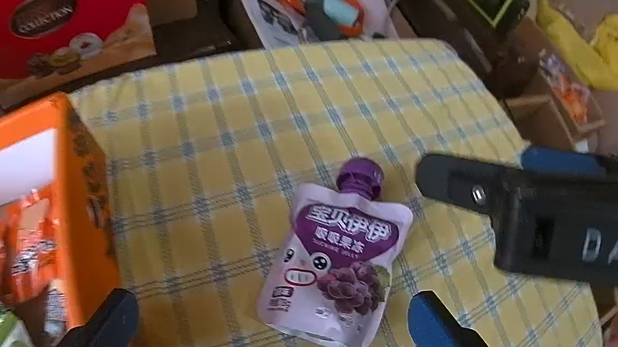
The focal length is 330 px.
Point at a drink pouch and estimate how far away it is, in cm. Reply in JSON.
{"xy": [327, 285], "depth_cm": 17.3}
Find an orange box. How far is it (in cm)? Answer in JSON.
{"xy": [36, 146], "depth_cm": 16.9}
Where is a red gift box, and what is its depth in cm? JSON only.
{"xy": [69, 15], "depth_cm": 37.5}
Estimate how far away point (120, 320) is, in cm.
9.5
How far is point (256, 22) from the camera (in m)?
0.491
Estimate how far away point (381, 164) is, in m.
0.240
